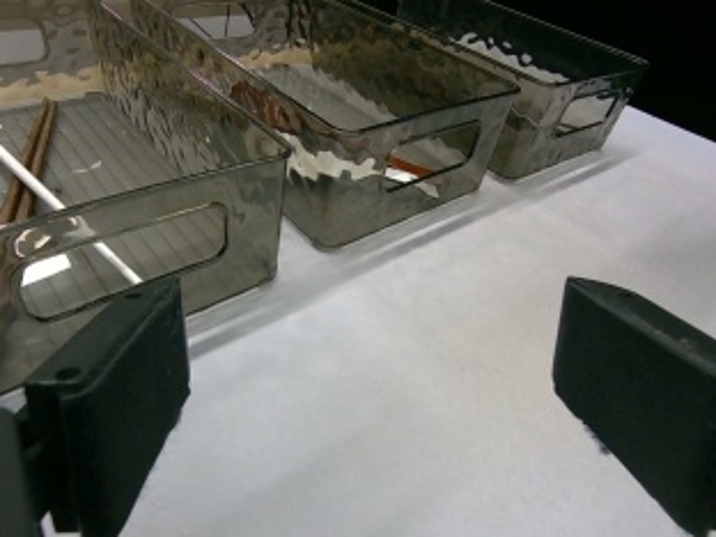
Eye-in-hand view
What's the range from the camera to point [602, 391]? -> About 3.4 in.
What's the range from the camera to point [278, 148]? -> About 8.7 in.
What's the range from the camera to point [53, 118]? -> About 13.8 in.
What's the range from the camera to point [125, 450]? -> About 2.8 in.
What's the range from the camera to point [650, 336]? -> About 3.0 in.
What's the range from the camera to point [581, 246]? -> About 13.3 in.
Depth reading at point [437, 317]? -> About 10.4 in.
